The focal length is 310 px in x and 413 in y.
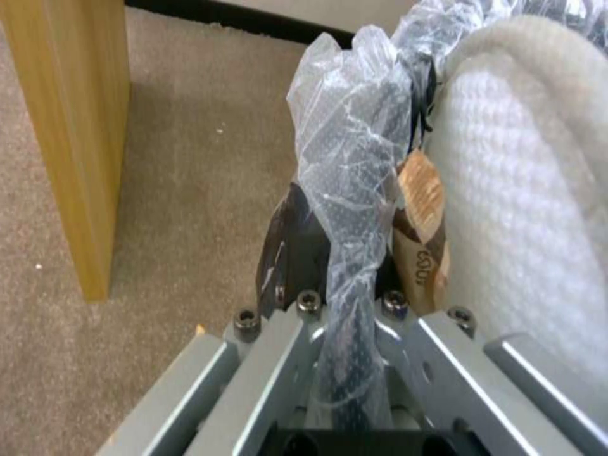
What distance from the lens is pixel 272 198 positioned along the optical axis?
1.901ft

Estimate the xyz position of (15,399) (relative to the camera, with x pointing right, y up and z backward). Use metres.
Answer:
(-0.302, -0.132, -0.320)

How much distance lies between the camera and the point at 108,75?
0.414 metres

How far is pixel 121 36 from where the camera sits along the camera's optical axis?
53.2 cm

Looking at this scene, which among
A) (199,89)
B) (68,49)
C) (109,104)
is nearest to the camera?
(68,49)

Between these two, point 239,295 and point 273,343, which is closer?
point 273,343

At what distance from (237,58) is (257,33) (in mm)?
151

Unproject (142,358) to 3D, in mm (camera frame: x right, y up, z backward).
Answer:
(-197, -116, -373)

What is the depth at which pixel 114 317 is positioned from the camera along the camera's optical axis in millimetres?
387

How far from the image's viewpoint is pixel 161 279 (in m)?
0.433

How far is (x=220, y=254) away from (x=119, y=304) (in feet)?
0.477

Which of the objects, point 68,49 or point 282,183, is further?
point 282,183

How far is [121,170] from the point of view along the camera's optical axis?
509 mm

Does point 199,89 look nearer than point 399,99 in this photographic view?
No

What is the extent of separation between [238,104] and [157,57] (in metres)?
0.204

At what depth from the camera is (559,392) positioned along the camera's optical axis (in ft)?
0.218

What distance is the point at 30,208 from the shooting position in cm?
43.5

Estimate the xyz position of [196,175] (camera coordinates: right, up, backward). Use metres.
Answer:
(-0.192, 0.076, -0.553)

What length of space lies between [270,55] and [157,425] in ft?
2.949

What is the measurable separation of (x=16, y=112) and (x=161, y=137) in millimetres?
230

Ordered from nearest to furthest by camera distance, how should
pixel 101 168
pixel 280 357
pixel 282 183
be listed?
pixel 280 357 → pixel 101 168 → pixel 282 183

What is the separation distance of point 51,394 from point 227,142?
1.355ft

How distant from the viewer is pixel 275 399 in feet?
0.243
